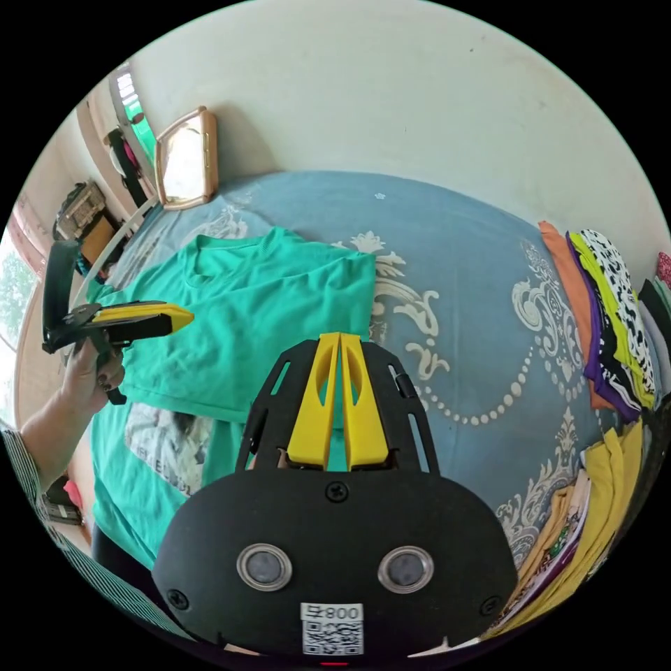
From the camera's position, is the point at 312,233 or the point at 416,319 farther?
the point at 312,233

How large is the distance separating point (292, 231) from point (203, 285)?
23.4cm

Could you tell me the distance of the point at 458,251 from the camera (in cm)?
33.2

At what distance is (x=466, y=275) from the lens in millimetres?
310

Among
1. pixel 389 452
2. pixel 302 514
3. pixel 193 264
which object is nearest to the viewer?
pixel 302 514

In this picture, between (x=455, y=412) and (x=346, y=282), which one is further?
(x=346, y=282)

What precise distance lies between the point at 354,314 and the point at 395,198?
0.372m

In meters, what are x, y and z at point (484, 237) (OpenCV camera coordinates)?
(0.344, -0.242, 0.346)

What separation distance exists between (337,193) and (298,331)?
1.378ft

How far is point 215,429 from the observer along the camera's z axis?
0.238 meters

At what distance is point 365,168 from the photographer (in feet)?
1.588

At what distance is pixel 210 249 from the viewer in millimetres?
413

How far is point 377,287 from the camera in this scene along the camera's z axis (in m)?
0.318

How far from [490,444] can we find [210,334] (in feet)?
1.576

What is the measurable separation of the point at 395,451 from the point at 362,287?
0.268 metres

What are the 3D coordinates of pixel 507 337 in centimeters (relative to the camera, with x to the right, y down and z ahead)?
(28.9, -0.3, 25.7)

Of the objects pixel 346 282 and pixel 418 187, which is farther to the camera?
pixel 418 187

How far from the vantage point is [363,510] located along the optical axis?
39 millimetres

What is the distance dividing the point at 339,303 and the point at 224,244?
36.4cm

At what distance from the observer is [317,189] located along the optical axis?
0.464 metres

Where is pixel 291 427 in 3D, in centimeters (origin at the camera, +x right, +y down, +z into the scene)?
(-1.8, 3.2, 6.7)

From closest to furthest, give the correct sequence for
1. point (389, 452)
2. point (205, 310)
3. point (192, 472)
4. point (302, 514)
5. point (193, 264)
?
1. point (302, 514)
2. point (389, 452)
3. point (192, 472)
4. point (205, 310)
5. point (193, 264)

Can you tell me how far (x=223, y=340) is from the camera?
0.296 metres
